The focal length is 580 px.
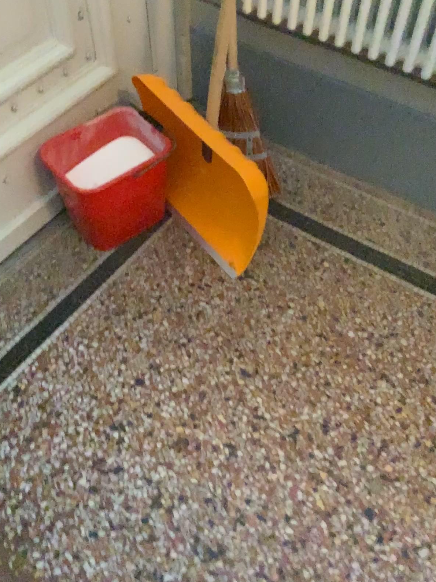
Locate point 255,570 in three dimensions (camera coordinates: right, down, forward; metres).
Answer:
(0.07, 0.54, 1.16)

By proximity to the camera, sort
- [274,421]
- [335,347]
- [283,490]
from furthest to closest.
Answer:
[335,347]
[274,421]
[283,490]

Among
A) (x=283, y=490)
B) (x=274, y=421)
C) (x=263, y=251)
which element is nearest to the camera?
(x=283, y=490)

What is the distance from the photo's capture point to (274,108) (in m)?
1.78

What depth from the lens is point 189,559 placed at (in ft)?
3.84

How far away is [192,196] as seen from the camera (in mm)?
1675

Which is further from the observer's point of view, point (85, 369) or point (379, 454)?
point (85, 369)

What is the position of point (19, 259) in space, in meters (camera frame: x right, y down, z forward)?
(-0.55, -0.09, 1.59)

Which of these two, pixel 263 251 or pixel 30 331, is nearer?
pixel 30 331

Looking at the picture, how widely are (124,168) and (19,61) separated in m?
0.37

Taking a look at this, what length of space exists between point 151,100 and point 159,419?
2.84ft

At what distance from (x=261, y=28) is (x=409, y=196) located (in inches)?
25.4

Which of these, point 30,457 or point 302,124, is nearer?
point 30,457

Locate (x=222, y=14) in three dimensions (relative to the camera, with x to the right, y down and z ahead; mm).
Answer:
(11, -621, 1285)

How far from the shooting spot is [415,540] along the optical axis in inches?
46.8

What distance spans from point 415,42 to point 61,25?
0.84 metres

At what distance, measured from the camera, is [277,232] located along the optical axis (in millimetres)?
1675

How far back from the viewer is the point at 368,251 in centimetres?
162

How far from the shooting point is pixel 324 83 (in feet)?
5.31

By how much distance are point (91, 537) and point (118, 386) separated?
0.33 m

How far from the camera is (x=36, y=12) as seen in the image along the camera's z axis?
4.31 ft

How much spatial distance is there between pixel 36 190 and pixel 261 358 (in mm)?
765

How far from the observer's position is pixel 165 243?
1644mm
